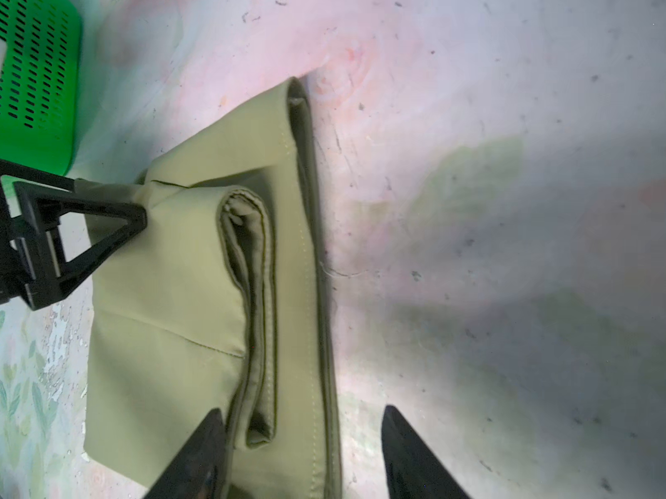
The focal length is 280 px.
1. If the hand sits mid-frame, which side of it, left or right, has more room to spare because of the green perforated basket at (18, 125)?
[1] right
[2] left
[1] right
2. Does a rightward nudge carry the olive cloth at (209, 328) toward the centre or away from the centre of the image?
[1] toward the centre
[2] away from the centre
[1] toward the centre
3. If the robot shifts sideways to the camera's right, does it go toward or away from the green perforated basket at (18, 125)?
[1] toward
[2] away from
[2] away from
